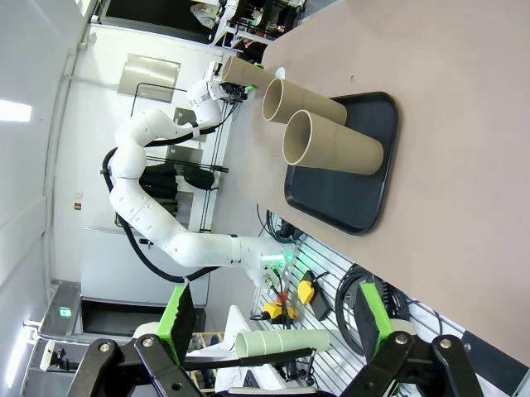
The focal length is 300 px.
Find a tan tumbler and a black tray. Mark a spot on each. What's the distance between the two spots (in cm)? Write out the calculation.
Tan tumbler: at (317, 142), depth ≈ 41.3 cm
Black tray: at (344, 200), depth ≈ 57.1 cm
Gap across the image ≈ 11.3 cm
Depth gap = 57.1 − 41.3 = 15.8 cm
Straight-line distance = √(gap across the image² + depth gap²) = √(11.3² + 15.8²) = 19.4 cm
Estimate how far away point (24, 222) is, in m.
2.665
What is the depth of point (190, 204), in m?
4.266
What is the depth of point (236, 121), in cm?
410.5
